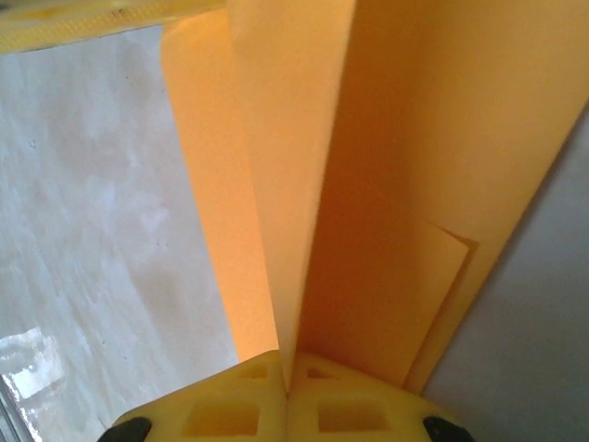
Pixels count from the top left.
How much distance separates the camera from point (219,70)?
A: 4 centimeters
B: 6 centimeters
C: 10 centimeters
C: 10 centimeters
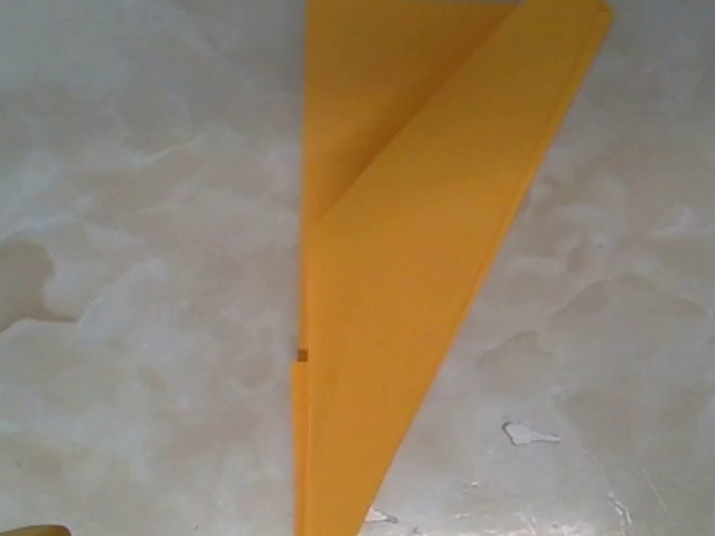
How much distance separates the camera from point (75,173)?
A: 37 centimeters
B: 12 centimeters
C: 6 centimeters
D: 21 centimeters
D: 21 centimeters
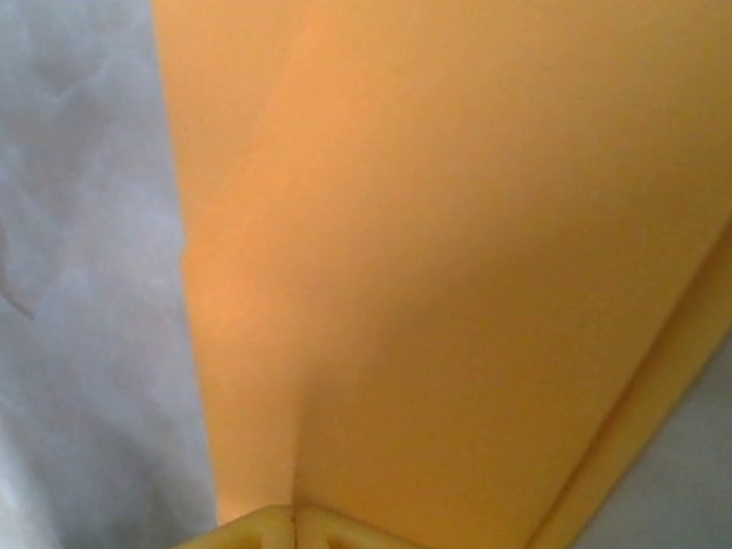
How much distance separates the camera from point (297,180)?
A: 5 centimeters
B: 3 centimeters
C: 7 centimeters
C: 7 centimeters
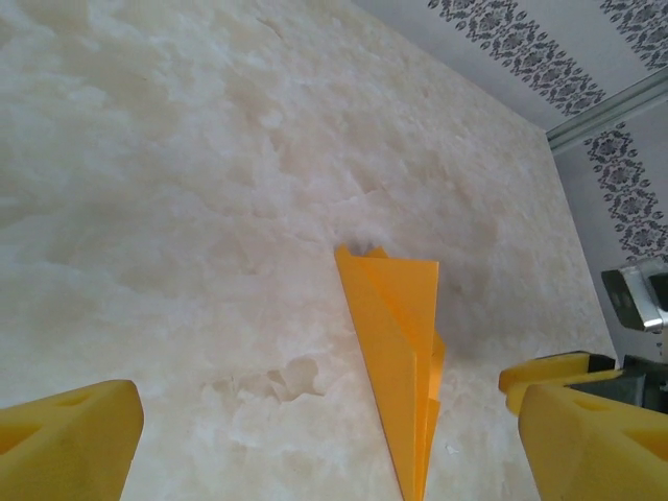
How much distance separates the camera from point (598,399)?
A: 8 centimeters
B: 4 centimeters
A: 8 centimeters
